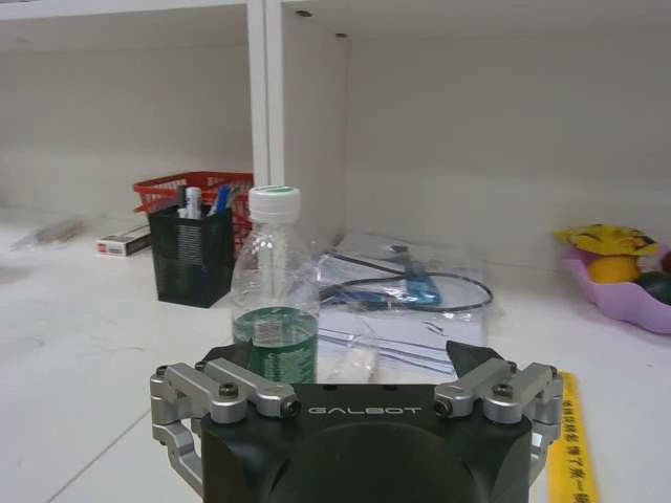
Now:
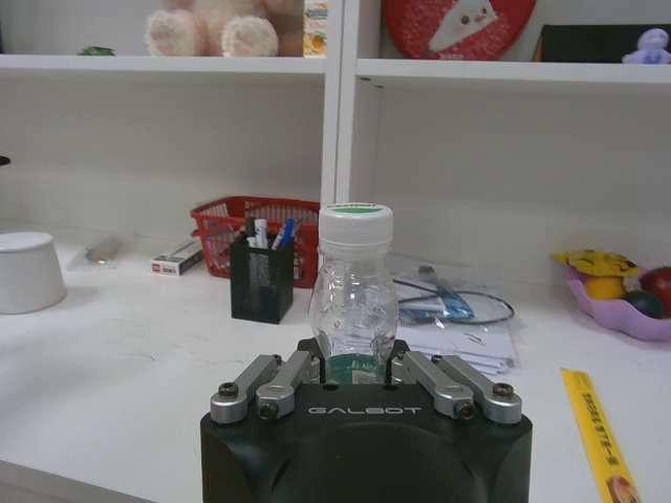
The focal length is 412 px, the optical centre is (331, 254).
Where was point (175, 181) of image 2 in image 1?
[138, 158]
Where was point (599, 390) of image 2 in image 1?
[585, 396]
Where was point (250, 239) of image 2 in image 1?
[181, 210]
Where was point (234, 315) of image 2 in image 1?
[161, 298]
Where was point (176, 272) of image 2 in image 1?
[123, 253]
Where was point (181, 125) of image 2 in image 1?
[140, 95]
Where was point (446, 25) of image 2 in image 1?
out of view
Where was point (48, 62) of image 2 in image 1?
out of view
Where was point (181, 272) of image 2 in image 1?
[129, 253]
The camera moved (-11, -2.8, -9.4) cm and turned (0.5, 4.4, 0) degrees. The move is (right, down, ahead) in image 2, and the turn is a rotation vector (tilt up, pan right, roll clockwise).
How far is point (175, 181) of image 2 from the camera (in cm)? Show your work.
In image 1: (138, 158)
Lens distortion: small
Without the rotation = (138, 158) rotated by (-0.5, -4.4, 0) degrees = (98, 158)
Shift in x = 98 - 175 = -77 px
Pixels from centre = 98 - 331 = -233 px
Depth = (focal length · move right - pixels from centre · move ahead) / shift = (412 · (-11) - (-233) · (-9.4)) / (-77) = (-4532 - 2190.2) / (-77) = -6722.2 / (-77) = 87.3 cm
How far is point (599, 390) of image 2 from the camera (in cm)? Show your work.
In image 1: (585, 396)
Lens distortion: small
Without the rotation = (585, 396) rotated by (-0.5, -4.4, 0) degrees = (544, 394)
Shift in x = 544 - 599 = -55 px
Pixels from centre = 544 - 331 = 213 px
Depth = (focal length · move right - pixels from centre · move ahead) / shift = (412 · (-11) - 213 · (-9.4)) / (-55) = (-4532 - (-2002.2)) / (-55) = -2529.8 / (-55) = 46.0 cm
